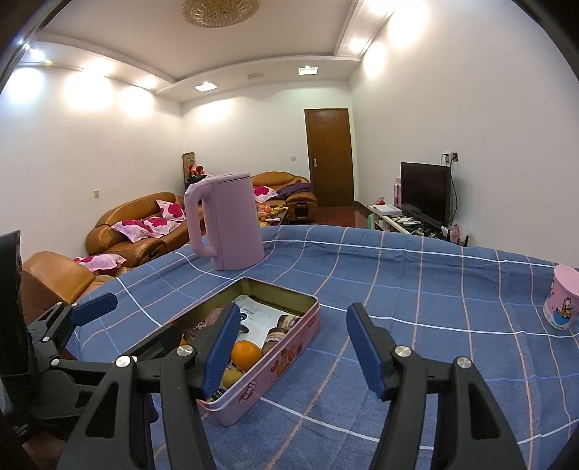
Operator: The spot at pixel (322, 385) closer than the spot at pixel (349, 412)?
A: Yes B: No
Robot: B: No
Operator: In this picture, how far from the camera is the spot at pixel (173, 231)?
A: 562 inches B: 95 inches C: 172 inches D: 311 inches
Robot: B: 95 inches
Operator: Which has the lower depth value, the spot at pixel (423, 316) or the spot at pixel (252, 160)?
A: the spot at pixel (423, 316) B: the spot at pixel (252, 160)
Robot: A: the spot at pixel (423, 316)
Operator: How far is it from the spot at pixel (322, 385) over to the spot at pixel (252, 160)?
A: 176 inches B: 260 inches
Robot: A: 176 inches
